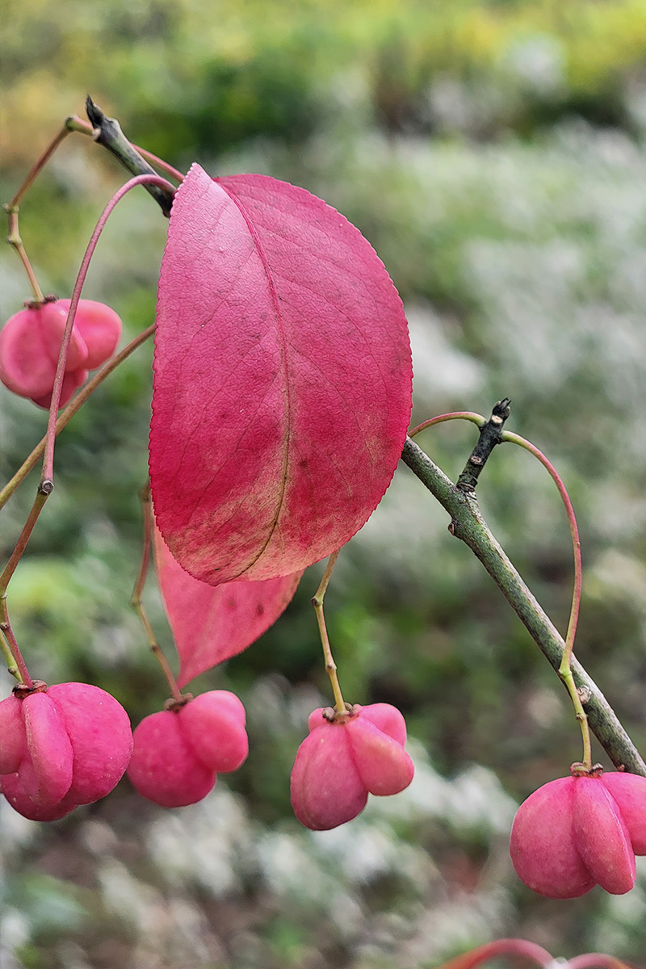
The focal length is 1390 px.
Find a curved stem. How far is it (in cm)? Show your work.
Location: (574, 594)
Opposite edges: (519, 434), (589, 769)
Size in pixels = √((589 - 519)² + (769 - 434)²) = 342 px
True size ≈ 3.5 cm
Distance = focal length · true size / size in pixels = 1390 · 3.5 / 342 = 14.2 cm
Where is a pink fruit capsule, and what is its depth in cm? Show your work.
Location: (349, 765)
Opposite edges: (296, 815), (400, 714)
Size in pixels = √((400 - 296)² + (815 - 714)²) = 145 px
True size ≈ 1.6 cm
Distance = focal length · true size / size in pixels = 1390 · 1.6 / 145 = 15.3 cm
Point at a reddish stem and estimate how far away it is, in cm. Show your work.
Location: (69, 323)
Opposite edges: (40, 488), (131, 180)
Size in pixels = √((131 - 40)² + (488 - 180)²) = 321 px
True size ≈ 3.2 cm
Distance = focal length · true size / size in pixels = 1390 · 3.2 / 321 = 13.9 cm
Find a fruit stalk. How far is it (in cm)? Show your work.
Location: (140, 590)
Opposite edges: (144, 485), (178, 702)
Size in pixels = √((178 - 144)² + (702 - 485)²) = 220 px
True size ≈ 2.8 cm
Distance = focal length · true size / size in pixels = 1390 · 2.8 / 220 = 17.7 cm
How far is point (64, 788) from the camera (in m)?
0.138
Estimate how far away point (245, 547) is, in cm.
13.6
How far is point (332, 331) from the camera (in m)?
0.135
